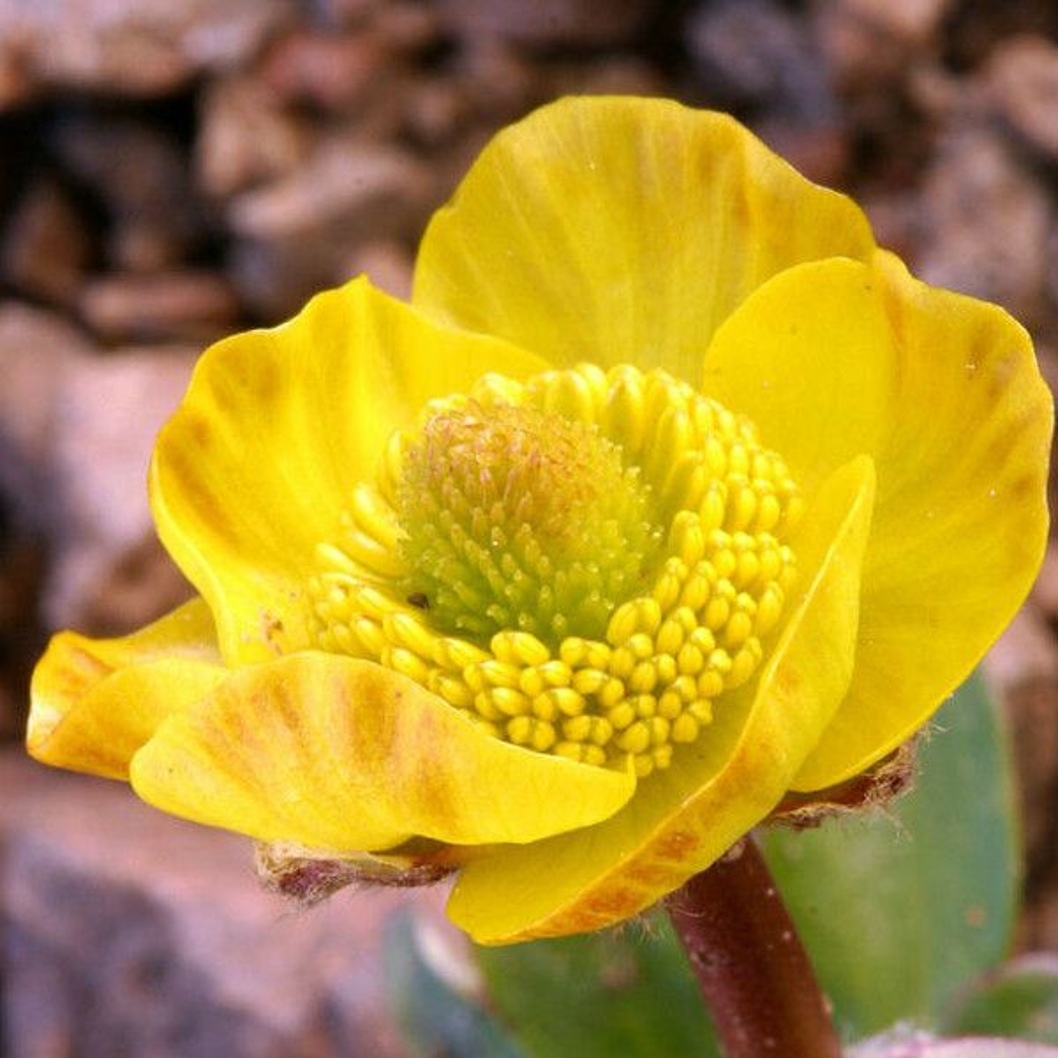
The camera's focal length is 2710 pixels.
**Question:** Next, the distance between the flower center at (568, 559) and the green leaf at (910, 879).
(1) 152 mm
(2) 71 mm
(3) 34 mm
(4) 16 mm
**Answer:** (3) 34 mm

**Question:** Depth reading at the green pistil at (521, 522)?
(1) 37 mm
(2) 81 mm
**Answer:** (2) 81 mm

**Question:** Point (138, 729) and the green leaf at (910, 879): which one is nearer to the camera?
(1) point (138, 729)
(2) the green leaf at (910, 879)
**Answer:** (1) point (138, 729)

**Question:** Less than 200 mm from the camera: is that where the yellow flower at (572, 529) is?
(1) No
(2) Yes
**Answer:** (2) Yes

